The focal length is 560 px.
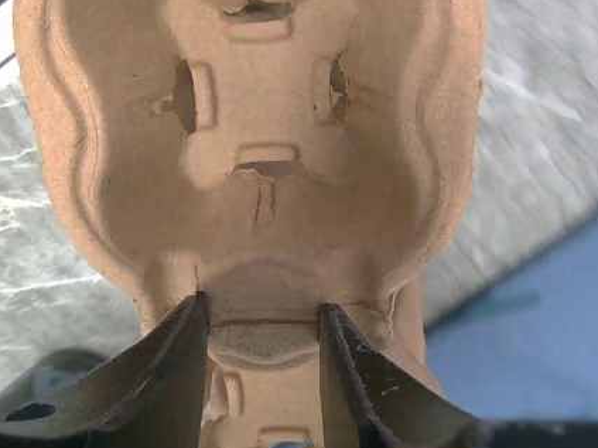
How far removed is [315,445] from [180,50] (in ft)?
0.439

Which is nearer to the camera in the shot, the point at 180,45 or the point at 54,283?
the point at 180,45

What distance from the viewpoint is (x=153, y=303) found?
0.493 feet

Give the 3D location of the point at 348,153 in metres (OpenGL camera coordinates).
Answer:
(0.014, 0.021, -0.163)

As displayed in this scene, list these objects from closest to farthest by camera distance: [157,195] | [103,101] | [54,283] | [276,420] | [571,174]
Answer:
[103,101] → [157,195] → [276,420] → [571,174] → [54,283]

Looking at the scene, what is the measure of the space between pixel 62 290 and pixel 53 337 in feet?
0.100

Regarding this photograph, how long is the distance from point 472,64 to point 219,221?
0.255ft

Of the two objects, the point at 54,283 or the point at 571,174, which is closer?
the point at 571,174

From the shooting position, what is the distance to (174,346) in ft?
0.342

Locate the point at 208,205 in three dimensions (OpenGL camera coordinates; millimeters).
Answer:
(-26, 5, -162)

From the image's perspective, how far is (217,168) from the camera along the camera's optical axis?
167 millimetres

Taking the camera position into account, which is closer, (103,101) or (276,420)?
(103,101)

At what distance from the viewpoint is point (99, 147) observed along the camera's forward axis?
0.453 ft

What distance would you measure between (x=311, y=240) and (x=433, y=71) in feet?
0.175

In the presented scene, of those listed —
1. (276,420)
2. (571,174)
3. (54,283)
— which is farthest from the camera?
(54,283)

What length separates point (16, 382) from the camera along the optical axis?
27.7 centimetres

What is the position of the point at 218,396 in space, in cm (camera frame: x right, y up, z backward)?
(-2.6, -5.6, -17.9)

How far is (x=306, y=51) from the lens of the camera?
15.5cm

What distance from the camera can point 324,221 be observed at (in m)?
0.155

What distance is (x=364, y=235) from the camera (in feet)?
0.493

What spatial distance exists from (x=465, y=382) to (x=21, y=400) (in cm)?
22.9

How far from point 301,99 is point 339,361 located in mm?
86

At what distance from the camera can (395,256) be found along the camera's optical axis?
143mm
